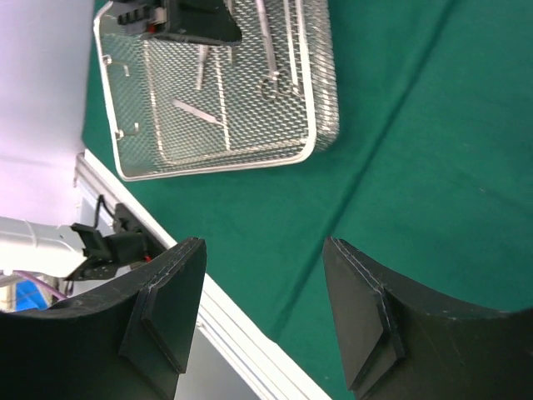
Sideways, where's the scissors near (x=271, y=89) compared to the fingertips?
For the scissors near (x=271, y=89): 0.4 inches right.
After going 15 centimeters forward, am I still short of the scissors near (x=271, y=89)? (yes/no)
Yes
